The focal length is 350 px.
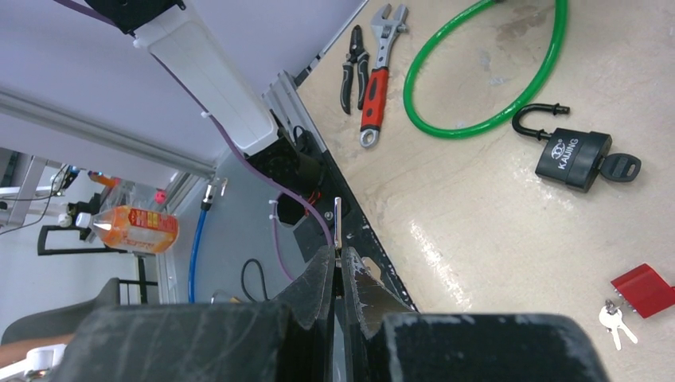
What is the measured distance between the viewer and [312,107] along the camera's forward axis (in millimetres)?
660

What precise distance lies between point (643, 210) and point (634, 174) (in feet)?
0.112

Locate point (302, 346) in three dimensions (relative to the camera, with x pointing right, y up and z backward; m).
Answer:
(-0.005, -0.019, -0.044)

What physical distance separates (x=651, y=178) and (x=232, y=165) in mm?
713

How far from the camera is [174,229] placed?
84.9cm

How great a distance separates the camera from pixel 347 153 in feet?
1.859

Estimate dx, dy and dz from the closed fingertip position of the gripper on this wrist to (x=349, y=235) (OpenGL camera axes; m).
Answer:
(0.010, -0.033, -0.367)

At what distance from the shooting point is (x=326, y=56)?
26.39 inches

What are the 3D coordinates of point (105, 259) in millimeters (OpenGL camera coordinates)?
(-1848, -491, -2652)

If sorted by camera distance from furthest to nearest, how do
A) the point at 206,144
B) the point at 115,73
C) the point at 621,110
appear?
the point at 206,144
the point at 115,73
the point at 621,110

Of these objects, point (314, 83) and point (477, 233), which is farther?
point (314, 83)

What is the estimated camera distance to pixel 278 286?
22.77 inches

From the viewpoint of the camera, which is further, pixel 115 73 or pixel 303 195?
pixel 115 73

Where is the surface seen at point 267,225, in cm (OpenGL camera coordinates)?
(-14.2, -5.5, -64.0)

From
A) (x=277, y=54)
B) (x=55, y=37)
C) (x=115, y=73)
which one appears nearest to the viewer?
(x=55, y=37)

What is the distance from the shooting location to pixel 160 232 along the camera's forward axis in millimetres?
817

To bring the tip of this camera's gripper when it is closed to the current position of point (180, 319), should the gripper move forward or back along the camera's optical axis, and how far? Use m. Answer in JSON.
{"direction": "back", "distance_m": 0.116}

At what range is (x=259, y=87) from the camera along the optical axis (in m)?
0.758

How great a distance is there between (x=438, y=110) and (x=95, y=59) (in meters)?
0.575

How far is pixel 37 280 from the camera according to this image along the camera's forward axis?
224.6cm

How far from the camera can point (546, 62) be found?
1.274 ft

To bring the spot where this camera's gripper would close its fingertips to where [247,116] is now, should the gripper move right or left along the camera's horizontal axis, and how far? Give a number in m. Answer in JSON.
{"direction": "left", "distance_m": 0.116}

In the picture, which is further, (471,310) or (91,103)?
(91,103)

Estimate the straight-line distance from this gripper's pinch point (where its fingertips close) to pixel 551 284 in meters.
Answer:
0.287

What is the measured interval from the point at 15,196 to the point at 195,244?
1.804 feet

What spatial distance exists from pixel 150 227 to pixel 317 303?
33.11 inches

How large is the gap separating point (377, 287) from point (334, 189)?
18.23 inches
